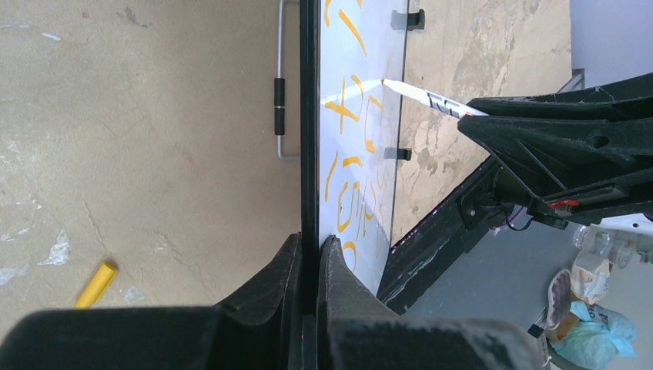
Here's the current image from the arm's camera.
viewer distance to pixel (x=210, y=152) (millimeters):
303
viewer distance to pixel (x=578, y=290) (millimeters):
827
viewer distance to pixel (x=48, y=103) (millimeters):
234
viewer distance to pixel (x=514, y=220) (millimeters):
617
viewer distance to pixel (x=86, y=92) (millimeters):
244
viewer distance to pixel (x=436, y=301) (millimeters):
549
